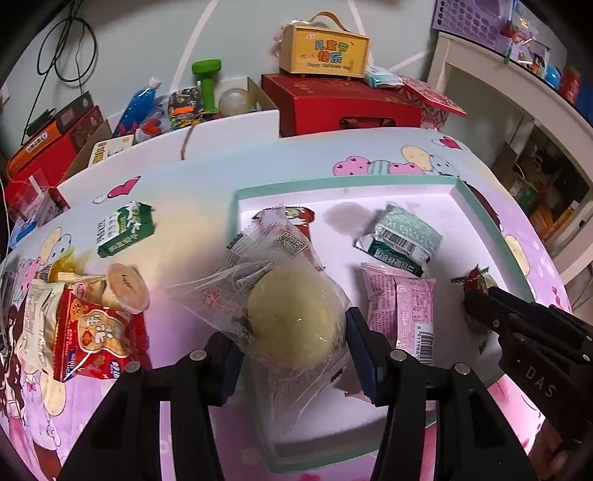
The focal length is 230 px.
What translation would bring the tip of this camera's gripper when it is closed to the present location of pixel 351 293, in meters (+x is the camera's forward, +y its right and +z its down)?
(0.051, 0.046, -0.002)

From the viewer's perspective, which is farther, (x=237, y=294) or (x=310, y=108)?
(x=310, y=108)

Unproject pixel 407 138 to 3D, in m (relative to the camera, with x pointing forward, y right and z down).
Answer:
(0.342, 0.205, -0.213)

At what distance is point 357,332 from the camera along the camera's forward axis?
0.299 ft

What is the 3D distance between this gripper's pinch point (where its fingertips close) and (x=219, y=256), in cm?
10.2

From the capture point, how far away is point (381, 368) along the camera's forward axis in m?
0.07

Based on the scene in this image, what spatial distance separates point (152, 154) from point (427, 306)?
0.38 metres

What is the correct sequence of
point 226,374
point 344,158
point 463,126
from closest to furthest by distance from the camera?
1. point 226,374
2. point 344,158
3. point 463,126

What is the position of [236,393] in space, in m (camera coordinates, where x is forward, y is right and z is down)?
(0.136, -0.042, 0.098)

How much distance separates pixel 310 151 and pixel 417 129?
0.892 feet

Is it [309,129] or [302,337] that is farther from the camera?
[309,129]

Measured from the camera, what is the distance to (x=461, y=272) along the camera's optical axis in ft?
0.63

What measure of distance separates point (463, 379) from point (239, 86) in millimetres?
667

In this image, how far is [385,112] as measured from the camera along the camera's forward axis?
1.289ft

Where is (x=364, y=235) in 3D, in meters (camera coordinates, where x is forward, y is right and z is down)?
(0.215, 0.067, -0.019)

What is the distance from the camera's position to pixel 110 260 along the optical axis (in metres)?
0.19

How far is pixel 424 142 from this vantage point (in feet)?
1.11

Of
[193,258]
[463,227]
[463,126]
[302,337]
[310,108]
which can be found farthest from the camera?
[463,126]

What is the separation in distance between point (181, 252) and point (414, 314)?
204 mm

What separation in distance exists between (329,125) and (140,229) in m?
0.36

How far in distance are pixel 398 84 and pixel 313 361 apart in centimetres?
62.7

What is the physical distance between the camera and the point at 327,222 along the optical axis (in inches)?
8.74

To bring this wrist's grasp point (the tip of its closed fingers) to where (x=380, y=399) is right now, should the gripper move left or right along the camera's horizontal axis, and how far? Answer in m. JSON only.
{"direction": "right", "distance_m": 0.030}

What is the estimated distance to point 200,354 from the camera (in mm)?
74

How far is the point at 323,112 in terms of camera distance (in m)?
0.36

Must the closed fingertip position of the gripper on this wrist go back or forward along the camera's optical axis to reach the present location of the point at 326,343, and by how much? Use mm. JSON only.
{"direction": "back", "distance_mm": 34}
